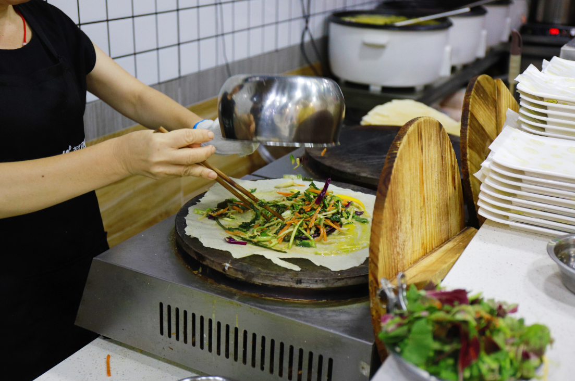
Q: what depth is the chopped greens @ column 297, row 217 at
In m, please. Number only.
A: 1.47
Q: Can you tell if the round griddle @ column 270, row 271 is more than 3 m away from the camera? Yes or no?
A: no
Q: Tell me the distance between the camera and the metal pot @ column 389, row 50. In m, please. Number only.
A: 2.72
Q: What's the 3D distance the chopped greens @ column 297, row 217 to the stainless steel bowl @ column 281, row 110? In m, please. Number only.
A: 0.32
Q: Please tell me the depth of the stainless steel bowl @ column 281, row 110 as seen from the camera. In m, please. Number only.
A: 1.20
